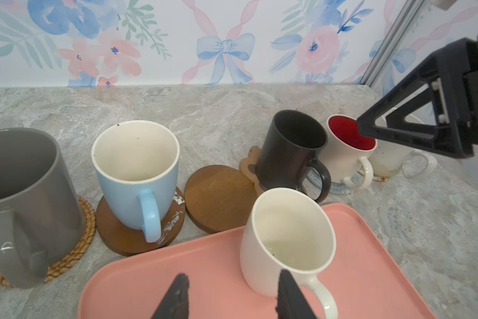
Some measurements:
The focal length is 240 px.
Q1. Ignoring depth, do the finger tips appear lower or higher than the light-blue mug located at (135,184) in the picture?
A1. In the picture, the finger tips appear lower than the light-blue mug located at (135,184).

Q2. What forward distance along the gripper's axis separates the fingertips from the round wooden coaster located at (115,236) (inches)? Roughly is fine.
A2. Close to 6 in.

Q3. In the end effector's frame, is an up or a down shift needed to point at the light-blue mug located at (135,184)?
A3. To aim directly at the light-blue mug located at (135,184), the end effector must shift, in its own frame, down.

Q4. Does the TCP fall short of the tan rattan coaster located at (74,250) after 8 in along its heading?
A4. nope

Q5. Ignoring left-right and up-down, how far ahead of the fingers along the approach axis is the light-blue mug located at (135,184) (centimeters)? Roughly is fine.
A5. 12 cm ahead.

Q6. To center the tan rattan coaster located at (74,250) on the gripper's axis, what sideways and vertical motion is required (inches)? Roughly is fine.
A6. Aligning the claw with the tan rattan coaster located at (74,250) in gripper coordinates takes 7 in to the left and 5 in down.

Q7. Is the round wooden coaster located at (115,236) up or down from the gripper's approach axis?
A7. In the gripper frame, pointing straight at the round wooden coaster located at (115,236) requires the gripper to move down.

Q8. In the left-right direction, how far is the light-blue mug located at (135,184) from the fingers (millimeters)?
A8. Around 82 mm to the left.

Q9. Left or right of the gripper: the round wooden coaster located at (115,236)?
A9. Should be left.

